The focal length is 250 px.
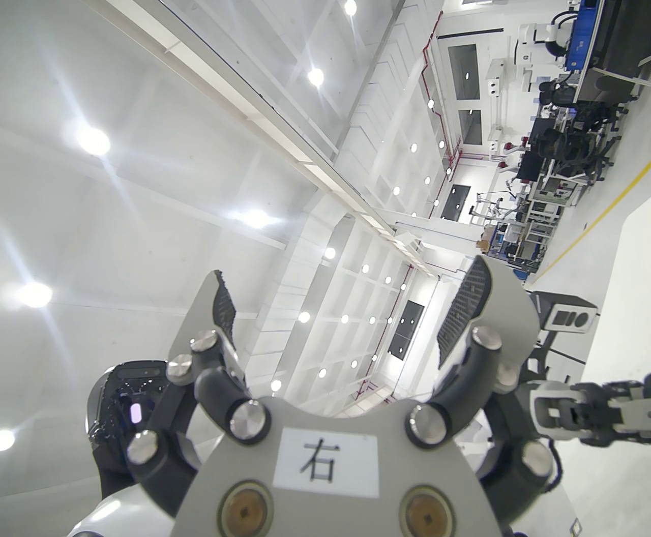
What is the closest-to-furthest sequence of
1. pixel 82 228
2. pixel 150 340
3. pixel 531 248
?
pixel 82 228 < pixel 150 340 < pixel 531 248

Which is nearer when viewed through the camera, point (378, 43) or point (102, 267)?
point (102, 267)

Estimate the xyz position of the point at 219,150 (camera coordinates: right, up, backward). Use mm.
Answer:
(-1592, 1599, -3586)

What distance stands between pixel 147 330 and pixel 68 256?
148.1 cm

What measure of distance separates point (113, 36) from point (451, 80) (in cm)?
783.2

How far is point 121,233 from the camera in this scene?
3.042m

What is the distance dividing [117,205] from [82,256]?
763 mm

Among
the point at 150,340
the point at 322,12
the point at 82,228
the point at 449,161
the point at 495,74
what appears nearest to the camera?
the point at 82,228

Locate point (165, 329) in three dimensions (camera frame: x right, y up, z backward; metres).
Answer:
(-2.546, -1.166, -3.727)

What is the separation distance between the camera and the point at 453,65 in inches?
249.24

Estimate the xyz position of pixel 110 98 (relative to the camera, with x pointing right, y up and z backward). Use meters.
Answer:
(-2.506, 1.840, -2.585)

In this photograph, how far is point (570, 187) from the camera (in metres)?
3.886

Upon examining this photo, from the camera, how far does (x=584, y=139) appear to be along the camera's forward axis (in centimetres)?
310.4

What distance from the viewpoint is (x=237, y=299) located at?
4.406 metres

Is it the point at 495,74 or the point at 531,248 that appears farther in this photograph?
the point at 495,74

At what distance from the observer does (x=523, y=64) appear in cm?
307.4

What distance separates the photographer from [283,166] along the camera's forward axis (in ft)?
14.376

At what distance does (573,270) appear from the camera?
3.091 meters

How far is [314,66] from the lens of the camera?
4.308 m

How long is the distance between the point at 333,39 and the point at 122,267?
17.501 ft

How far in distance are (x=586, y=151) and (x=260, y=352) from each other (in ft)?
19.831

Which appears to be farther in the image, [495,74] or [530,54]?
[495,74]

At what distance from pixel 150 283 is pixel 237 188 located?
1945 millimetres
